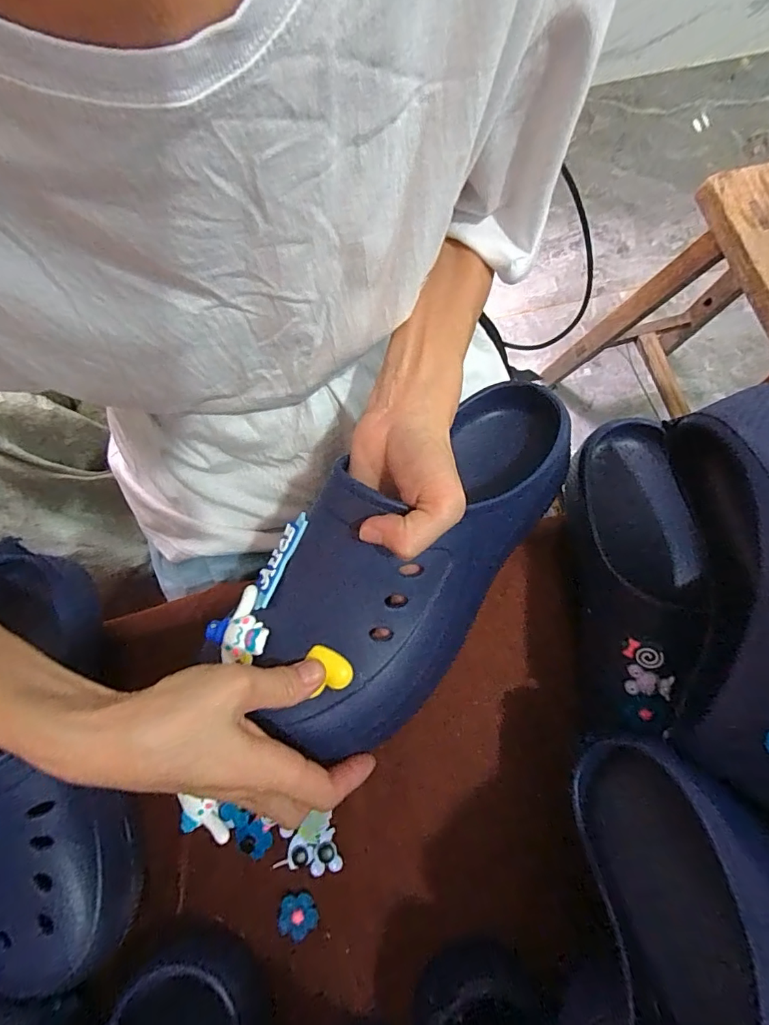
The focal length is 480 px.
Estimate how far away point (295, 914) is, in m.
0.308
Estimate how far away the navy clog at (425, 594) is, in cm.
30.5
